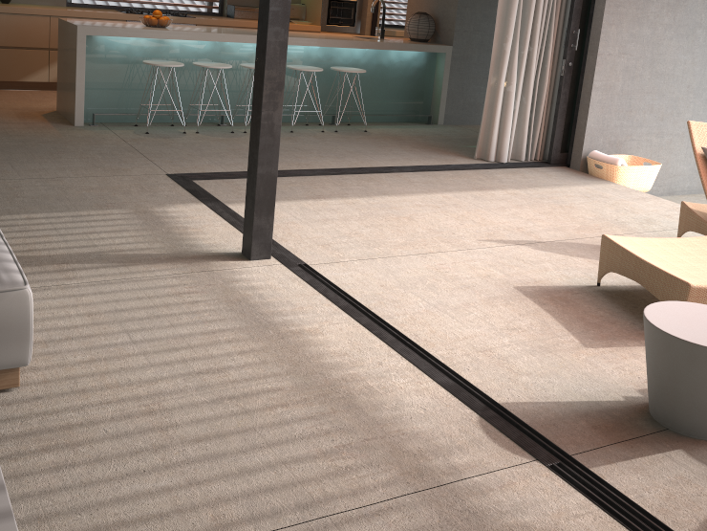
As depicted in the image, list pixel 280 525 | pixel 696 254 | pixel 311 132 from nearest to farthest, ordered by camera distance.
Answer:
1. pixel 280 525
2. pixel 696 254
3. pixel 311 132

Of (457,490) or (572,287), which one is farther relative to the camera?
(572,287)

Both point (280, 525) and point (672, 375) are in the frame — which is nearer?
point (280, 525)

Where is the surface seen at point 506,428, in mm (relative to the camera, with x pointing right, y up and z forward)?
(550, -576, 3127)

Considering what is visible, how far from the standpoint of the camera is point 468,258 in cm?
502

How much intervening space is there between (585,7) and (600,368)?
190 inches

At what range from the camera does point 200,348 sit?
11.5 ft

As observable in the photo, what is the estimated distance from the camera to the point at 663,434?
325 cm

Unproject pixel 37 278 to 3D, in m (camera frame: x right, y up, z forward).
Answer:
(-1.50, -0.06, 4.02)

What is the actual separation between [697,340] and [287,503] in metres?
1.58

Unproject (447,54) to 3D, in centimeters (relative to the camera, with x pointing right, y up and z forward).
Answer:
(106, 236, 927)

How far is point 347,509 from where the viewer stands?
2.59 metres

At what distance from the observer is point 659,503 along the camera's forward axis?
2.82 meters

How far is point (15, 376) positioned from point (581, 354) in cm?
236

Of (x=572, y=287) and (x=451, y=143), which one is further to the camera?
(x=451, y=143)

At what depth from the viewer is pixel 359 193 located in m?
6.25

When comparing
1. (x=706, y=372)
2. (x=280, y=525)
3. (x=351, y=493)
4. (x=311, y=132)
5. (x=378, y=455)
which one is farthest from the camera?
(x=311, y=132)

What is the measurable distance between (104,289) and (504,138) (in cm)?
468

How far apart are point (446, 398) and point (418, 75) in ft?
21.8

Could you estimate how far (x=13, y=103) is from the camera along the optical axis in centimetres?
827

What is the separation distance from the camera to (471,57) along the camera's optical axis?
9452 millimetres

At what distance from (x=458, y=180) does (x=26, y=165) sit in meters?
3.37

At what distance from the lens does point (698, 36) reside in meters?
8.09
